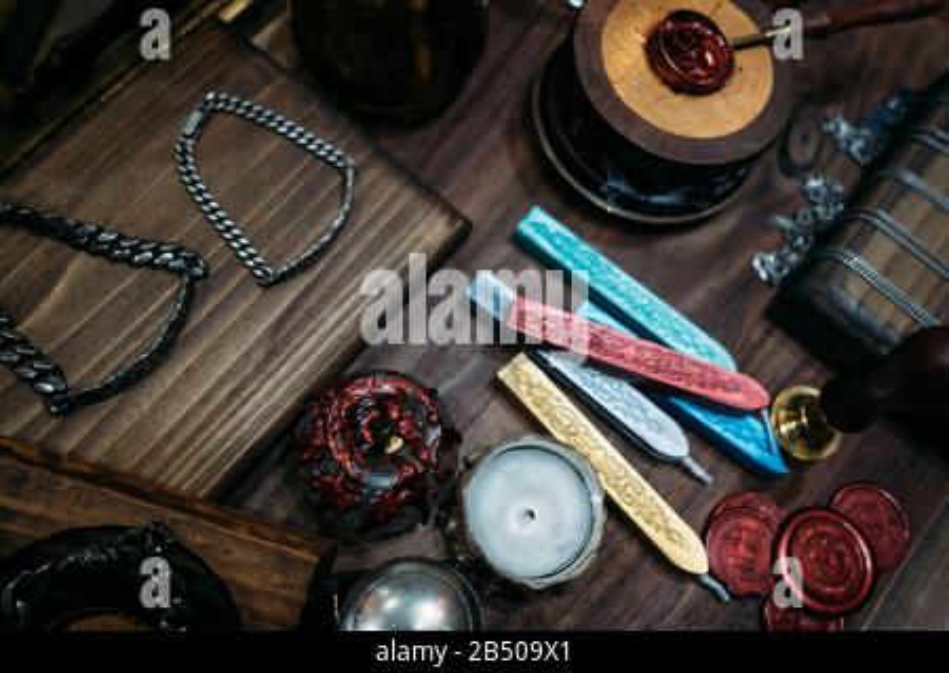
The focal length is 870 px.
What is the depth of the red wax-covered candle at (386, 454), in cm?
24.3
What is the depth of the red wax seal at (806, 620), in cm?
27.8
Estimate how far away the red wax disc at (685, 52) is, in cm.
28.3
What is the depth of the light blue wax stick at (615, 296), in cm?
29.5
